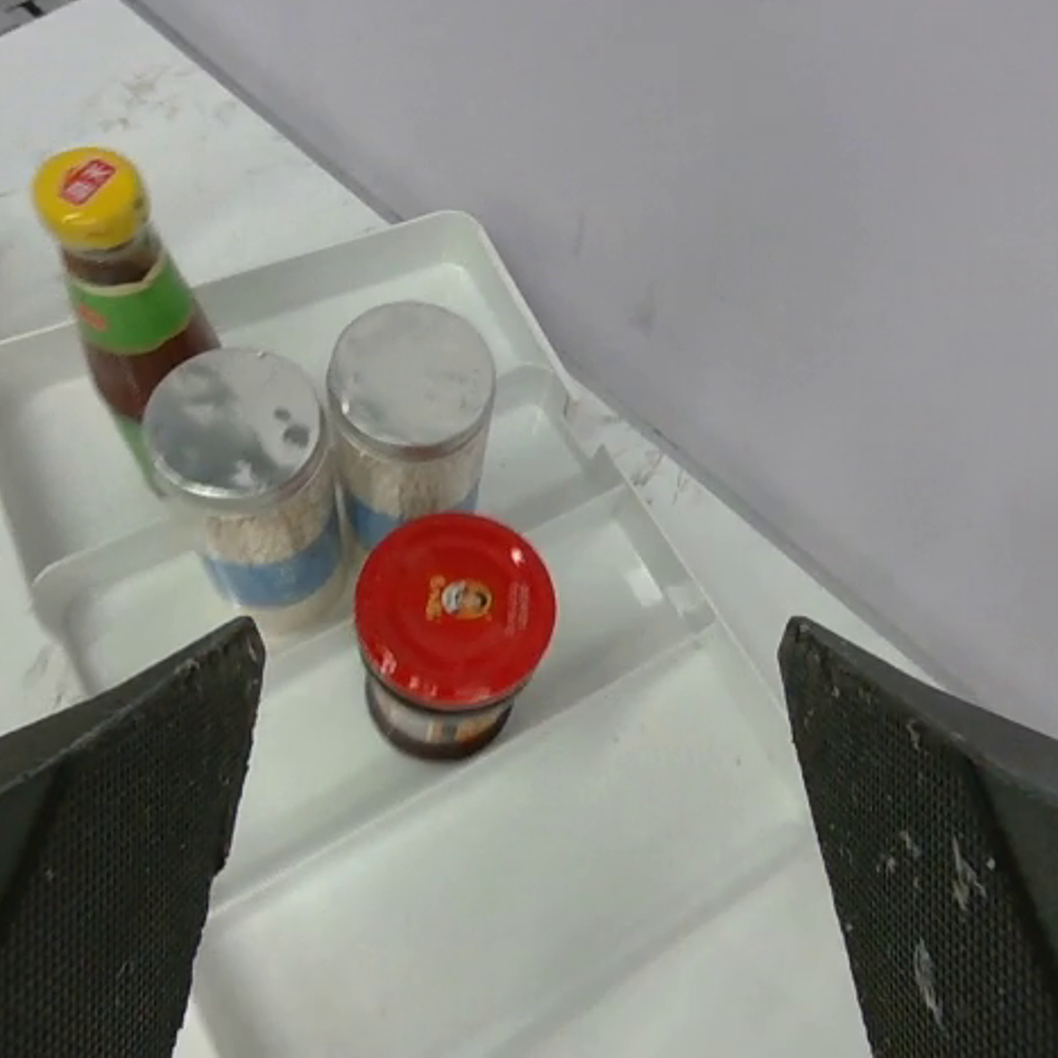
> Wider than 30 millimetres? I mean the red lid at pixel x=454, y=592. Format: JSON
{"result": true}
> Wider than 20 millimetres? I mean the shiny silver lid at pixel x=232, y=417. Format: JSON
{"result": true}
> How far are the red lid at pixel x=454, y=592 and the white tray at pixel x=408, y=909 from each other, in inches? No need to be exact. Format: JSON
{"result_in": 7}
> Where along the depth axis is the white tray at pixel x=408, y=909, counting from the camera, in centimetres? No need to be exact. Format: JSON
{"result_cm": 37}
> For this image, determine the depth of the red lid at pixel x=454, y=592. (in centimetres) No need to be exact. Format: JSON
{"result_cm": 29}
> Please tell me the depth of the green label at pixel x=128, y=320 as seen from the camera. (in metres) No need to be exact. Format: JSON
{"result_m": 0.31}
